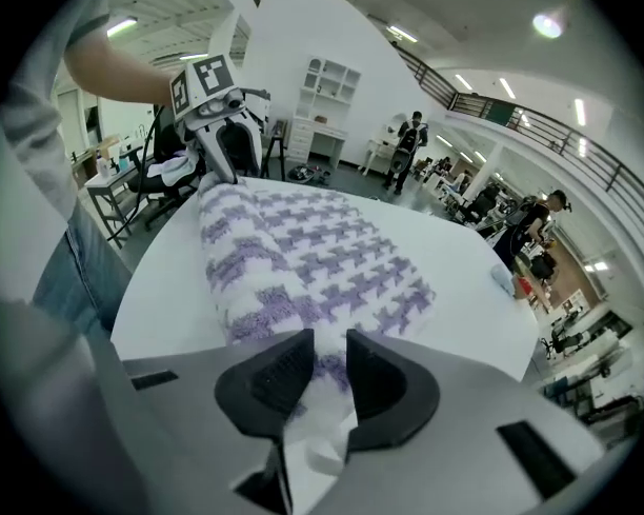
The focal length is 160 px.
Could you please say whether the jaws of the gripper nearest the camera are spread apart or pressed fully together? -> Spread slightly apart
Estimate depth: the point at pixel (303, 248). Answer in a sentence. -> From where the picture was taken, the point at pixel (303, 248) is about 9.9 inches away.
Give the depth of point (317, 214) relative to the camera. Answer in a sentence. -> The range from the camera to point (317, 214) is 12.5 inches.
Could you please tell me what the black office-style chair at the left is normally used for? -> It is normally used for sitting on.
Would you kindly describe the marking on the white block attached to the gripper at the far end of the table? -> It has black-and-white square markers printed on its faces.
